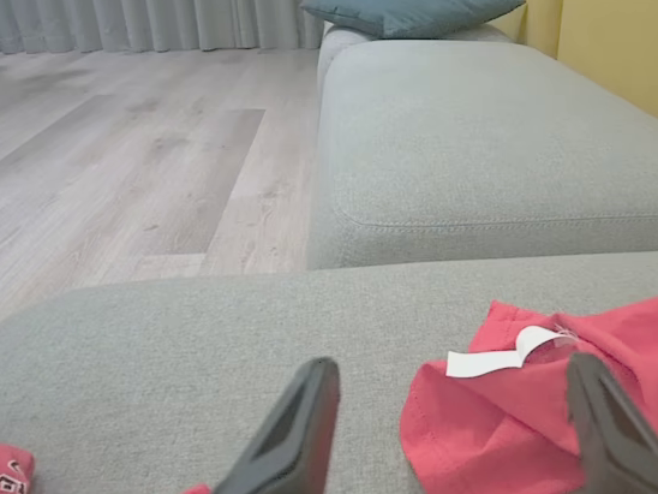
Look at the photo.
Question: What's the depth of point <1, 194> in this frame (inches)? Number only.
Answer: 68.3

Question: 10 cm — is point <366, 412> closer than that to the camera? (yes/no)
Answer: no

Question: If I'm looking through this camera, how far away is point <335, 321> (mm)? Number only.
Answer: 391

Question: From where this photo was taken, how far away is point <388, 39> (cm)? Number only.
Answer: 161.0

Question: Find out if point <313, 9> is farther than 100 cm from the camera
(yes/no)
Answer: yes

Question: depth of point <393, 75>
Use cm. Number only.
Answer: 113.1

